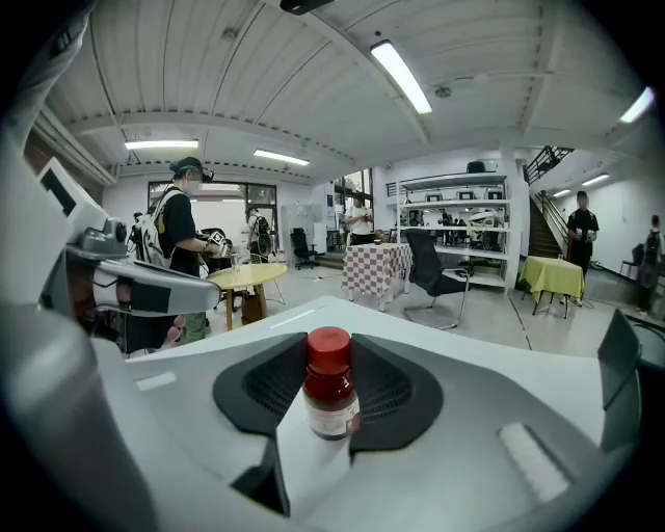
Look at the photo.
<question>Which object, the point at (363,328) or the point at (297,160), has more distance to the camera? Format: JSON</question>
<answer>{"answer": "point at (297,160)"}</answer>
<question>I want to know how far the point at (414,161) is from the camera. Measure in m. Format: JSON</question>
<answer>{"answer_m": 6.09}</answer>
<question>Give me the depth of the point at (204,156). Measure in m. Format: JSON</question>
<answer>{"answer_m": 2.57}</answer>
<question>What depth does the camera see the point at (210,141) at (m)? Format: JSON</question>
<answer>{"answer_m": 2.14}</answer>
<question>Is the point at (390,298) nearer to the point the photo was taken from than the point at (314,145)? Format: JSON</question>
<answer>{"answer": true}</answer>
<question>Estimate the true distance between the point at (204,156) and the point at (363,328). Measure in m. Format: JSON</question>
<answer>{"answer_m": 4.46}</answer>
